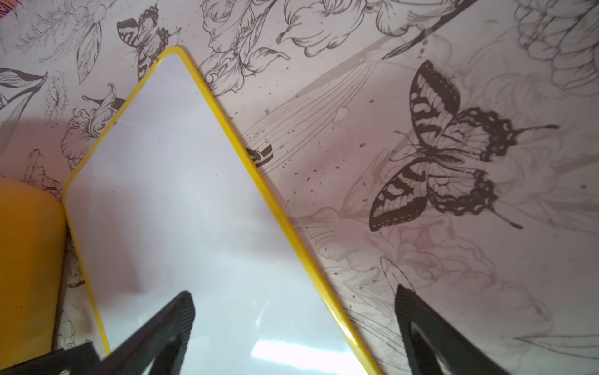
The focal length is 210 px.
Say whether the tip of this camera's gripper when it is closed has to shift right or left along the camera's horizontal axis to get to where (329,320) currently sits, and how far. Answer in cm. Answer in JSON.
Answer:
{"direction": "right", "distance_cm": 2.1}

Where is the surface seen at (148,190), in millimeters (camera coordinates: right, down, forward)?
(-132, 5, 191)

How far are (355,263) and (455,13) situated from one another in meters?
0.139

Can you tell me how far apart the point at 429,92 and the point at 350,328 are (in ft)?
0.432

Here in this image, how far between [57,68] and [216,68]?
25.5 cm

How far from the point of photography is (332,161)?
0.132m

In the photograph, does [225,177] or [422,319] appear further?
[225,177]

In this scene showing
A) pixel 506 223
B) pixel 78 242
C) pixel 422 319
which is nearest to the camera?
pixel 422 319

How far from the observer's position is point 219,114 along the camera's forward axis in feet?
0.541

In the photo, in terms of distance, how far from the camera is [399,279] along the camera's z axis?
115 mm

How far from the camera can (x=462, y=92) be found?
0.110 metres

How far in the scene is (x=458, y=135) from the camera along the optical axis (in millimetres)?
109

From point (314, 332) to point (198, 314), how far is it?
9.3 cm

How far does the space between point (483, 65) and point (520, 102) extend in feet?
0.080

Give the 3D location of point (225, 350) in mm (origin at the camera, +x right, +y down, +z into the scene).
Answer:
(-50, 112, 152)

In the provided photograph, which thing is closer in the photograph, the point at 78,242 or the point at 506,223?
the point at 506,223

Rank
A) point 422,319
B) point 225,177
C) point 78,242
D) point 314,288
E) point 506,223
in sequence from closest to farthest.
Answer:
1. point 422,319
2. point 506,223
3. point 314,288
4. point 225,177
5. point 78,242

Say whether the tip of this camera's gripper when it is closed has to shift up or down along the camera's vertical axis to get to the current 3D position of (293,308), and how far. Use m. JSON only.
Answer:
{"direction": "down", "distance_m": 0.024}

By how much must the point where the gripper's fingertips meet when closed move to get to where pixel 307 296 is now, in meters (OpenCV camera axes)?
(0.008, 0.015, 0.037)

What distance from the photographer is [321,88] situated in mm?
138

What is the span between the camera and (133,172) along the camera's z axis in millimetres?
199

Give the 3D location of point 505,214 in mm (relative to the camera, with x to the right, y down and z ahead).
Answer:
(102, 14, 101)

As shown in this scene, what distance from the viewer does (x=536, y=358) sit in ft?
0.309

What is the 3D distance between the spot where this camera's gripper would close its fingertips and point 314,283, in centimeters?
3.8

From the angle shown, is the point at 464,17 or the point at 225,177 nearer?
the point at 464,17

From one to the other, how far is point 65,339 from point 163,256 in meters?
0.170

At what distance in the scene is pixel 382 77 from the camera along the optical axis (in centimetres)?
12.5
